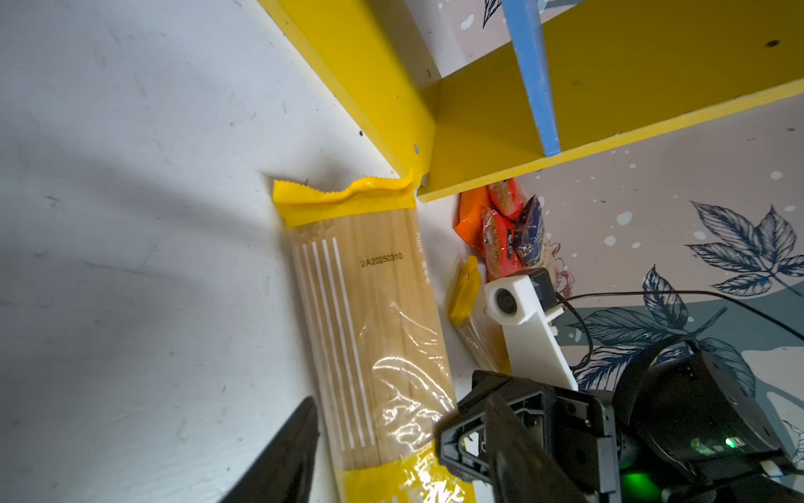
The side-to-side move that centers the gripper on the orange bag located at <475, 201> is 11.2 cm to the right.
Measured along the approach axis, the fingertips are short of the orange bag located at <475, 201> by 32.3 cm.
